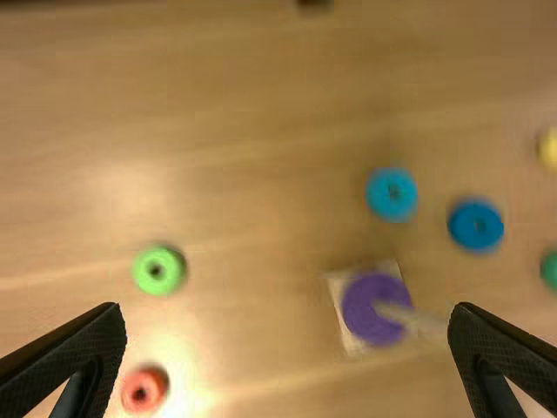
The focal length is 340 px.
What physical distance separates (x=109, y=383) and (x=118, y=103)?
421mm

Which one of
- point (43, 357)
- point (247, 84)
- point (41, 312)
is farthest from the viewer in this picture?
point (247, 84)

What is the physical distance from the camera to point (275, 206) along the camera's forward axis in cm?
41.6

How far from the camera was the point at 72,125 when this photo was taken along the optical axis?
1.351 feet

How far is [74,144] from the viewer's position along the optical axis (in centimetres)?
40.7

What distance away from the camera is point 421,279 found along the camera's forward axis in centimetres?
41.5

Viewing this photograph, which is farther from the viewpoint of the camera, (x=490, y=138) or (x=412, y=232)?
(x=490, y=138)

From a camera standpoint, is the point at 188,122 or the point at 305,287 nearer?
the point at 305,287

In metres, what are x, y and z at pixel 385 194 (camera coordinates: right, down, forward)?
(0.126, -0.015, 0.413)

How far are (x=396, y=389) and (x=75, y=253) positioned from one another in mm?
397

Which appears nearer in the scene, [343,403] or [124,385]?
[124,385]

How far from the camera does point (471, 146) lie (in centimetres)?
45.8

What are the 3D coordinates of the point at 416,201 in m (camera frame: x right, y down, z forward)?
(0.172, -0.007, 0.433)

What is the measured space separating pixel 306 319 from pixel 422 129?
0.954 feet

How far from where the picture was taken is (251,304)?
15.37 inches

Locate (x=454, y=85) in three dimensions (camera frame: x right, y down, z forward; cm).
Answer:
(24.4, -17.1, 47.5)

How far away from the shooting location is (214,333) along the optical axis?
0.380 meters

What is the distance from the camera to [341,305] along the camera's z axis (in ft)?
1.203

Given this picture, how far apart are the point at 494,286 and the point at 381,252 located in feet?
0.495

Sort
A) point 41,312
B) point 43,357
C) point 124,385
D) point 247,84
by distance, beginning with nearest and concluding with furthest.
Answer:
point 43,357, point 124,385, point 41,312, point 247,84

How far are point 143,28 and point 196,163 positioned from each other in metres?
0.202

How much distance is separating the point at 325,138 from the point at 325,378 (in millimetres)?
287

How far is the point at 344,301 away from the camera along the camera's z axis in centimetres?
36.3
